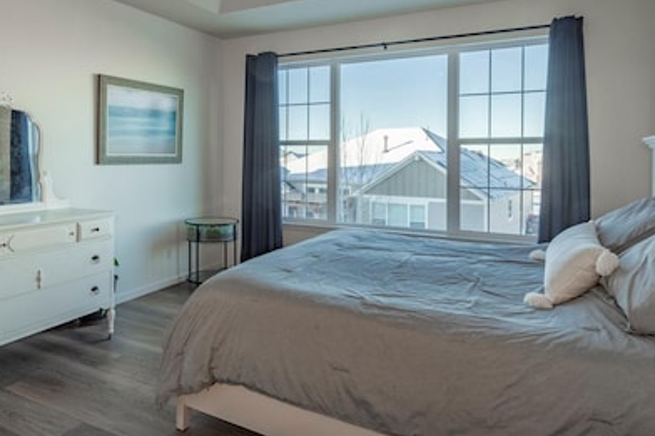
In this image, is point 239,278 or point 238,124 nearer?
point 239,278

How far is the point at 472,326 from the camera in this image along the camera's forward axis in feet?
5.79

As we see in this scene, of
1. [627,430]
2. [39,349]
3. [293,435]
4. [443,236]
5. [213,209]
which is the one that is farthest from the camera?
[213,209]

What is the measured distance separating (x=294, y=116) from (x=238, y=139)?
0.67 metres

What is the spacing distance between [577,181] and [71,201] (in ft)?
12.3

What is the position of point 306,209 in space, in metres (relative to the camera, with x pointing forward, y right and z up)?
(4.74, -0.24, 0.11)

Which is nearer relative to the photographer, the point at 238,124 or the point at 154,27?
the point at 154,27

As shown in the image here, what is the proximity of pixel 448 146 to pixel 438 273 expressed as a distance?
1949mm

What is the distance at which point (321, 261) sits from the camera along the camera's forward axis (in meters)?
2.59

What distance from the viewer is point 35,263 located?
2.55 metres

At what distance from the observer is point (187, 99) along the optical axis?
4.39m

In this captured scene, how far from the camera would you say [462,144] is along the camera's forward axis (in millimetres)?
4098

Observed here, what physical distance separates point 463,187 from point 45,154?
3.36 meters

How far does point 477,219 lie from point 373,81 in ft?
5.09

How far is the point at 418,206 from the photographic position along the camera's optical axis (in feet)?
14.2

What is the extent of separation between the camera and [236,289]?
206cm

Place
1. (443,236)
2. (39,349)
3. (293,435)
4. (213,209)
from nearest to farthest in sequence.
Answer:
(293,435) < (39,349) < (443,236) < (213,209)

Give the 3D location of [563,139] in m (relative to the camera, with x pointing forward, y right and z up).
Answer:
(3.62, 1.71, 0.61)

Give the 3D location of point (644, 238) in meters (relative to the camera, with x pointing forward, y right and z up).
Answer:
(2.34, 1.42, -0.07)

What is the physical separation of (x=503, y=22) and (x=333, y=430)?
3.30 metres

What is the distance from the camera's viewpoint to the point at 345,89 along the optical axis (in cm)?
448

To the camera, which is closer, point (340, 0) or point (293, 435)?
point (293, 435)

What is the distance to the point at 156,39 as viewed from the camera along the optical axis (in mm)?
3909
